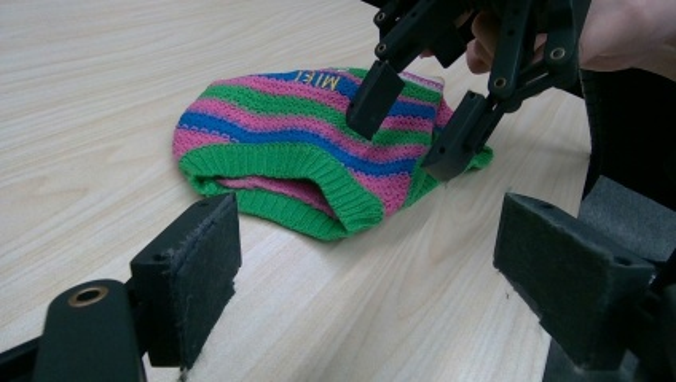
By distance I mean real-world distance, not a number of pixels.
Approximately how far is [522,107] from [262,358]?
1.150 feet

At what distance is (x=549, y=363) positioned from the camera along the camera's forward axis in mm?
183

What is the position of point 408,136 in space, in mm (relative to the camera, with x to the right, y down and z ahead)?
(46, -36, 224)

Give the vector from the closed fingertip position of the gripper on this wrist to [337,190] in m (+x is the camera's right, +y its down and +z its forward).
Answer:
(-0.010, -0.008, 0.075)

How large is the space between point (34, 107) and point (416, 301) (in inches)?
10.31

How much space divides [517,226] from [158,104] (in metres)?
0.246

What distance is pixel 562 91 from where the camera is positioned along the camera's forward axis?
0.415m

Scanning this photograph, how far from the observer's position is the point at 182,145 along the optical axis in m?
0.202

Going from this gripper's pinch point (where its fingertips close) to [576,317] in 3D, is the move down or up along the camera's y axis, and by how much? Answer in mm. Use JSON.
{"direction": "down", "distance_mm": 19}

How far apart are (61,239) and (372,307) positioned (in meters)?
0.152

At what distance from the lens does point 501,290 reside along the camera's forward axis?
19.3cm

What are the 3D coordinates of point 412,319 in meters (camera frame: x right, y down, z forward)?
(0.036, 0.063, 0.170)

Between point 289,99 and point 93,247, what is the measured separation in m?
0.136

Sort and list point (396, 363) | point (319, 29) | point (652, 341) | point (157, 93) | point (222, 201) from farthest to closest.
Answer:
point (319, 29), point (157, 93), point (396, 363), point (222, 201), point (652, 341)

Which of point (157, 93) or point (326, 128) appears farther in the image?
point (157, 93)

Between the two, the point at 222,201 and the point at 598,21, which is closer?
the point at 222,201

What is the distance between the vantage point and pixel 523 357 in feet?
0.549

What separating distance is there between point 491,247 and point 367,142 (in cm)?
10.1

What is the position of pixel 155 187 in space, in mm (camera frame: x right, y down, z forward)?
(-103, -2, 195)

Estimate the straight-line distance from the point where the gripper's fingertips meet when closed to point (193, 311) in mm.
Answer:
60

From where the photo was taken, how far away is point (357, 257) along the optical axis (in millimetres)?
189

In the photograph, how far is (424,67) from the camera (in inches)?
15.04

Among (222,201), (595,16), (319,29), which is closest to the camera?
(222,201)

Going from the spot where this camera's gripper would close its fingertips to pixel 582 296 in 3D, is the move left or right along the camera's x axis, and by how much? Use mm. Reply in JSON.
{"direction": "right", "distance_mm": 40}

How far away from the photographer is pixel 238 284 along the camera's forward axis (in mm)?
165

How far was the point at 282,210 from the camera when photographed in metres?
0.195

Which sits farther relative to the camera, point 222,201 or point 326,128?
point 326,128
